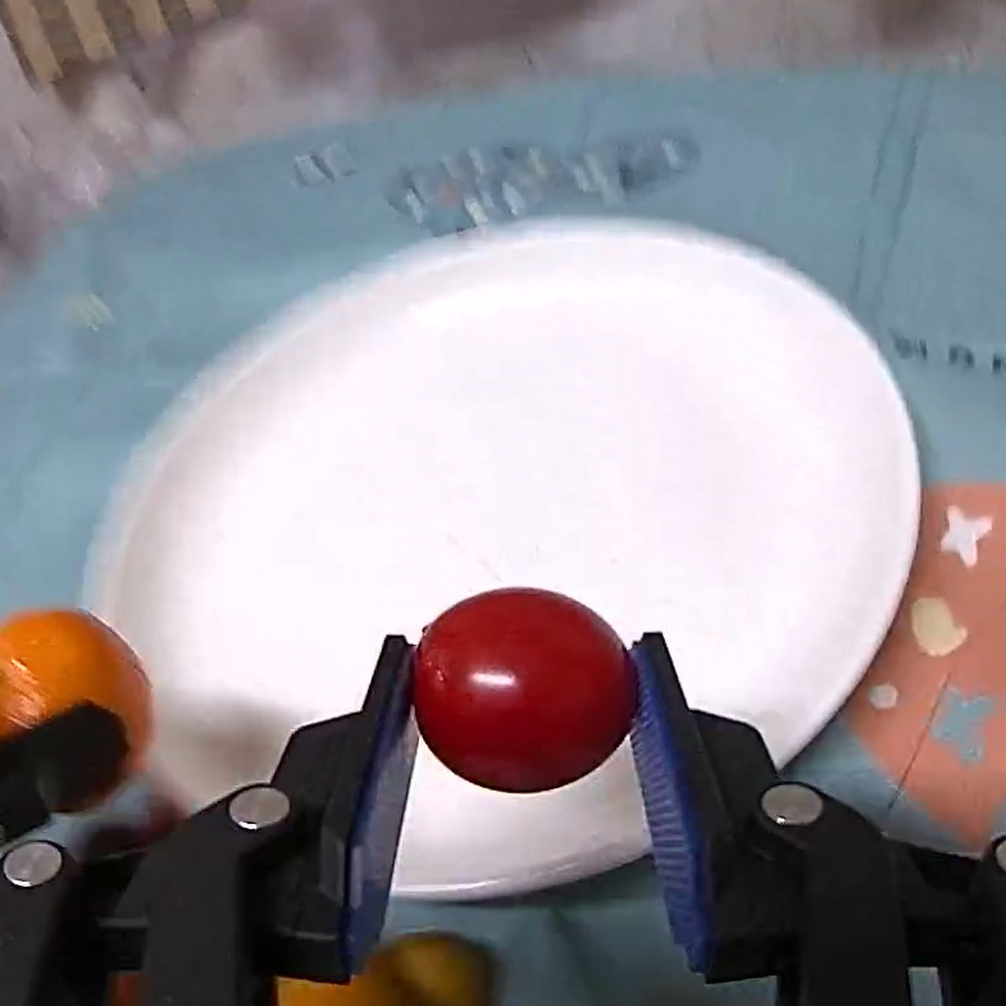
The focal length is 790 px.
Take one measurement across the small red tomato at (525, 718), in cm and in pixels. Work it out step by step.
Physical span ≈ 3.0 cm
Edge pixels: (525, 590), (525, 791)
Span in the image = 791 − 590 = 201 px
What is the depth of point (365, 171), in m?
0.47
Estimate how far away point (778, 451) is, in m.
0.23
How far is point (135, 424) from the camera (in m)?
0.35
